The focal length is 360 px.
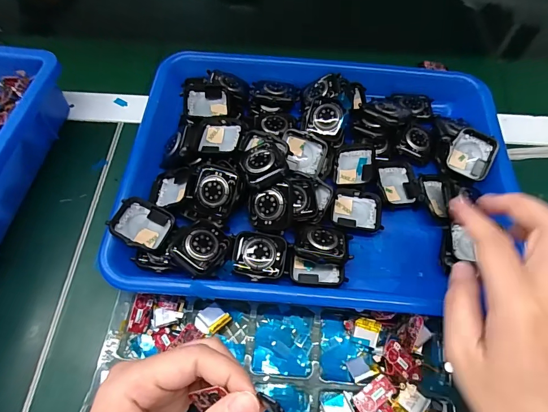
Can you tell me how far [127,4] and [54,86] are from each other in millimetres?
1418

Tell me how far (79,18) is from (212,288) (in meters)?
1.601

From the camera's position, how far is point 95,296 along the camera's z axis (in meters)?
0.305

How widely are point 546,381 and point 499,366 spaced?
20mm

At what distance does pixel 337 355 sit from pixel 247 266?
9.5 centimetres

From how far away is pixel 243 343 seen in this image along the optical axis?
276 mm

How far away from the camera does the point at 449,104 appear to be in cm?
37.1

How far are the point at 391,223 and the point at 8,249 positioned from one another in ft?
1.072

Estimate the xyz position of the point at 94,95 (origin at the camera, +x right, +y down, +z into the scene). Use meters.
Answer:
(-0.192, -0.118, 0.390)

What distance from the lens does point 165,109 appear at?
0.352 meters

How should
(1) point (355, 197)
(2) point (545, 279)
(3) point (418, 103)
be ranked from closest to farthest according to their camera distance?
(2) point (545, 279)
(1) point (355, 197)
(3) point (418, 103)

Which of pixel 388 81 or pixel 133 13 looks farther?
pixel 133 13

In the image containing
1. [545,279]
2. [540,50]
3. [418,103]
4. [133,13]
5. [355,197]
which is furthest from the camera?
[133,13]

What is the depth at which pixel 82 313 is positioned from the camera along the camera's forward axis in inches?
11.60

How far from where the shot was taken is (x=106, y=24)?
4.962 ft

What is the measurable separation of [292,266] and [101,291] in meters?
0.165

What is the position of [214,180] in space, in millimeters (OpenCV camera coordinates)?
(-47, -20, 290)

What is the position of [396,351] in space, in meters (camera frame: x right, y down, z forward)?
(0.085, 0.100, 0.253)

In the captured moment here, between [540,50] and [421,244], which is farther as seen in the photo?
[540,50]

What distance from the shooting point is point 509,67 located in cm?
98.8

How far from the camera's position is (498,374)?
0.186 m

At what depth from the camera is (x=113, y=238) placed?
0.275 m

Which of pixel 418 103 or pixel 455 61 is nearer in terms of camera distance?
pixel 418 103
